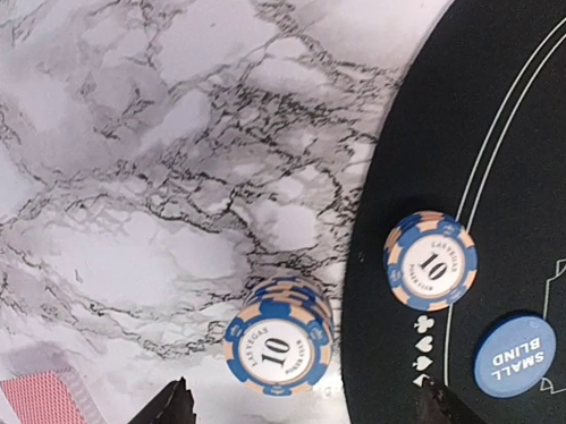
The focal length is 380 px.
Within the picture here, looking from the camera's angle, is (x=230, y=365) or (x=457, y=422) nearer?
(x=457, y=422)

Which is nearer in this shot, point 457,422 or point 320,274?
point 457,422

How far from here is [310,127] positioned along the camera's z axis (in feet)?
0.544

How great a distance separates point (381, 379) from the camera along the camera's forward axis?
0.175 m

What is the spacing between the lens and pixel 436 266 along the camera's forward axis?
0.497 feet

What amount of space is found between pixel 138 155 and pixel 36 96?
79 mm

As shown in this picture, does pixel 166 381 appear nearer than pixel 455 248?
No

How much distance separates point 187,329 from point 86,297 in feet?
0.202

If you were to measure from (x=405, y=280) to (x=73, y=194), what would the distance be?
0.170 m

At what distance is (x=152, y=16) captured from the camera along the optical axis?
0.547 ft

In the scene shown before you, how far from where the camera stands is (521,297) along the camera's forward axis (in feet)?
0.530

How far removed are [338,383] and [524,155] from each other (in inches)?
5.68

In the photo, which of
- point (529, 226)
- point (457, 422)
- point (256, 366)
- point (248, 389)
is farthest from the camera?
point (248, 389)

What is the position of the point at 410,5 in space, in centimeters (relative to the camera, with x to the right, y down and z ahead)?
(5.8, -9.6, 15.3)

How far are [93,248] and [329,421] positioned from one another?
155mm

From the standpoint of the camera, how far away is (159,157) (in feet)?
0.575

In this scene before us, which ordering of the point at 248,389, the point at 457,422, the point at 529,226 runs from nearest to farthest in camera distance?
the point at 457,422, the point at 529,226, the point at 248,389

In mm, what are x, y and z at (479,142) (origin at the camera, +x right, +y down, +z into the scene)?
(88, -31, 155)

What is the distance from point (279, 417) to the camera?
0.612 ft

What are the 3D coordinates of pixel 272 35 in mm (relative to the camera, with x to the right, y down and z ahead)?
(-5, -80, 162)

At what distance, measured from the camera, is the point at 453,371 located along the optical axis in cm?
17.0

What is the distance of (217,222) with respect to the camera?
0.176 metres

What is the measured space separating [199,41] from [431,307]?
6.34 inches
